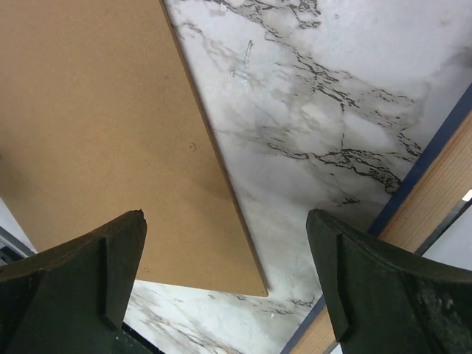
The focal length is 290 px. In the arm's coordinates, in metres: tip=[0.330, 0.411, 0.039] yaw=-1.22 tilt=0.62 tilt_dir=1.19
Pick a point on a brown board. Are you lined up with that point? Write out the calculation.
Brown board: pixel (105, 138)
Going straight down, the gripper lands at: (245, 196)
Error right in the image ≈ -0.105 m
Error up in the image ≈ 0.020 m
Image right, in the arm's axes = (cos(yaw), sin(yaw)) = (cos(-1.22), sin(-1.22)) = (0.344, -0.939)
Image up, in the arm's axes = (-sin(yaw), cos(yaw)) = (0.939, 0.344)
Move = error right · image right + error up · image up = -0.105 · (0.344, -0.939) + 0.020 · (0.939, 0.344) = (-0.017, 0.105) m
Target = tip + move = (0.330, 0.411) + (-0.017, 0.105) = (0.313, 0.516) m
Length of the move = √((-0.017)² + 0.105²) = 0.106 m
Lined up (within 0.02 m)? 0.106 ≥ 0.02, so no
